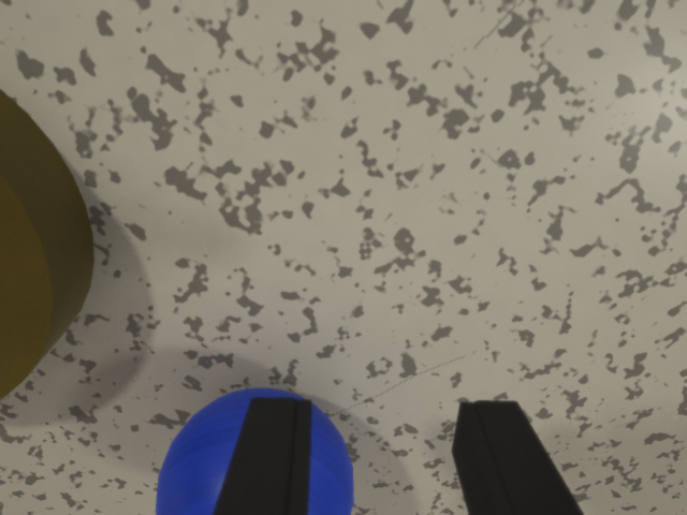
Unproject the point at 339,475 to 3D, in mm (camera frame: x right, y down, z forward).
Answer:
(-1, 59, 138)

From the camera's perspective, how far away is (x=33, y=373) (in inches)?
6.54

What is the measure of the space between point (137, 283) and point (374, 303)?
0.234 feet

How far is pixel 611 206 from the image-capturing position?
14.2 cm

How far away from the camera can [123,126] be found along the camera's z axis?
0.131 metres

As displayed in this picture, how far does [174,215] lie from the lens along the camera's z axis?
0.142 meters

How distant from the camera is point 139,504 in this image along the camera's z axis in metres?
0.194

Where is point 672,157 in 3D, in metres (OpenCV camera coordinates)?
(0.088, -0.027, 0.136)

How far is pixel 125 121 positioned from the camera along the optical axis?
131 mm

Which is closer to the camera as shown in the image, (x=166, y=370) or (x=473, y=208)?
(x=473, y=208)

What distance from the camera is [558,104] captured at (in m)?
0.130

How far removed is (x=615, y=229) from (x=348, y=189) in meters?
0.078

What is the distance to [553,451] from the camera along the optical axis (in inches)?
7.23

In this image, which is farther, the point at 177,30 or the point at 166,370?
the point at 166,370

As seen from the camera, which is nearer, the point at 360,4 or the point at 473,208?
the point at 360,4

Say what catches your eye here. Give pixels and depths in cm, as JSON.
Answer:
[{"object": "ball", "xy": [214, 446], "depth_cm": 13.0}]

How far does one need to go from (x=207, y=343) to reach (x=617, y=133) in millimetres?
133
